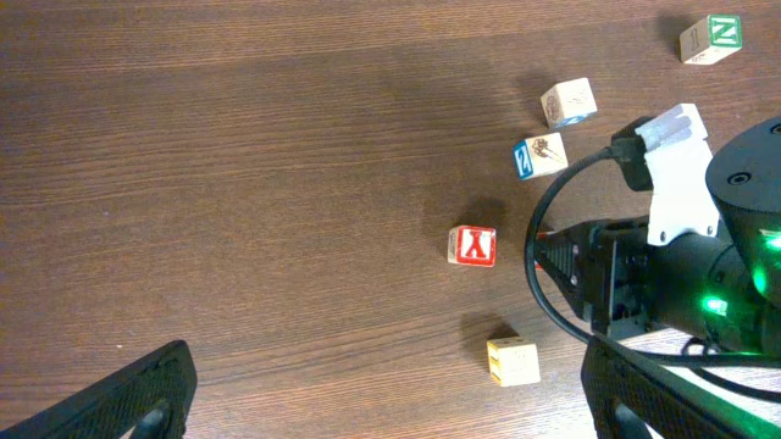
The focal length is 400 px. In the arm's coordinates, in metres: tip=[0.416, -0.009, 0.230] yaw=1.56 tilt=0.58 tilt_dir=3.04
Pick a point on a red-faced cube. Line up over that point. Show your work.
Red-faced cube: pixel (472, 239)
Going straight down, the gripper lands at: (372, 295)
Error right in the picture ≈ 0.078 m
Error up in the picture ≈ 0.045 m
Picture right, in the arm's axes = (cos(yaw), sin(yaw)) = (cos(1.56), sin(1.56)) = (0.011, 1.000)
Picture up, in the arm's axes = (-sin(yaw), cos(yaw)) = (-1.000, 0.011)
Move = error right × picture right + error up × picture up = 0.078 × (0.011, 1.000) + 0.045 × (-1.000, 0.011) = (-0.044, 0.078) m
Goal = tip + move = (0.416, -0.009) + (-0.044, 0.078) = (0.372, 0.069) m
Distance to move = √((-0.044)² + 0.078²) = 0.090 m
Already lined up (within 0.02 m)? 0.090 ≥ 0.02, so no
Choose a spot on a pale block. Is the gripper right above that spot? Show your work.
Pale block: pixel (712, 40)
Going straight down, the gripper lands at: (372, 295)
Error right in the picture ≈ 0.296 m
Error up in the picture ≈ 0.223 m
Picture right, in the arm's axes = (cos(yaw), sin(yaw)) = (cos(1.56), sin(1.56)) = (0.011, 1.000)
Picture up, in the arm's axes = (-sin(yaw), cos(yaw)) = (-1.000, 0.011)
Move = error right × picture right + error up × picture up = 0.296 × (0.011, 1.000) + 0.223 × (-1.000, 0.011) = (-0.220, 0.298) m
Goal = tip + move = (0.416, -0.009) + (-0.220, 0.298) = (0.196, 0.289) m
Distance to move = √((-0.220)² + 0.298²) = 0.370 m
Lined up (within 0.02 m)? 0.370 ≥ 0.02, so no
